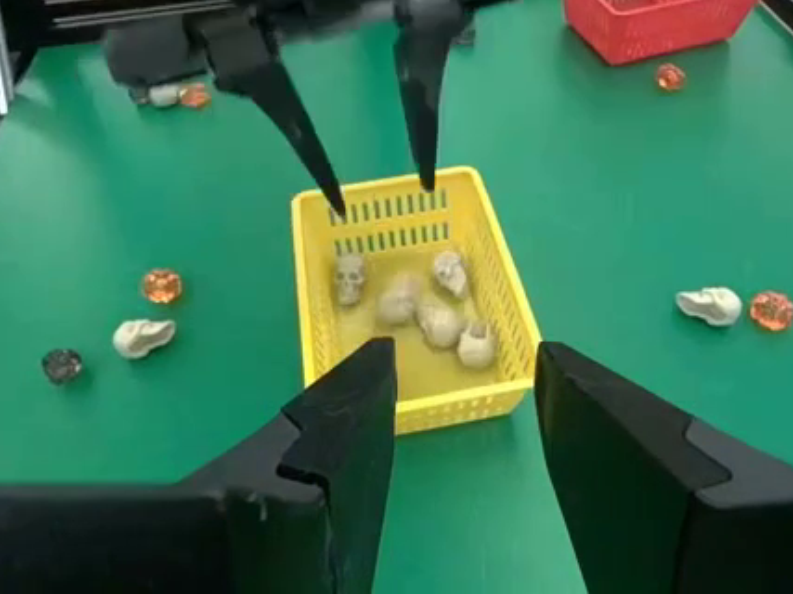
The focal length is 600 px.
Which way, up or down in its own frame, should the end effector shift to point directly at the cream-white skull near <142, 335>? down
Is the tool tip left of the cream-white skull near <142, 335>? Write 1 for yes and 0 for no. 0
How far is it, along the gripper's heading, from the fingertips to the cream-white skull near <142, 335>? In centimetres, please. 21.9 centimetres
